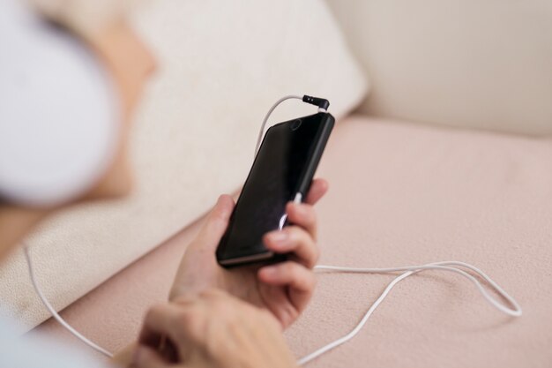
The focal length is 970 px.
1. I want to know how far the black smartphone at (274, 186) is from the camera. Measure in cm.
70.9
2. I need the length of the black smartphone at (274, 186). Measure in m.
0.130
